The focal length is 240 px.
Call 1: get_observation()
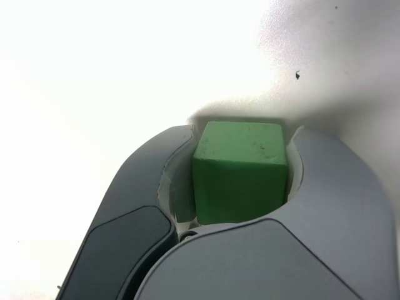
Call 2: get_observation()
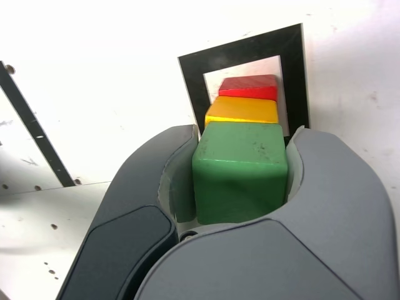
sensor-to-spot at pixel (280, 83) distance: 20 centimetres
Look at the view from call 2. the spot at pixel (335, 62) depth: 18 centimetres
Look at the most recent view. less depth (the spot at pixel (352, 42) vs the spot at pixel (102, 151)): the spot at pixel (352, 42)
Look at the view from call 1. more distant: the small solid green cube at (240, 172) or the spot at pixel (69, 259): the spot at pixel (69, 259)
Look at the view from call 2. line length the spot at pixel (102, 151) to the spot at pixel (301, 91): 21 centimetres
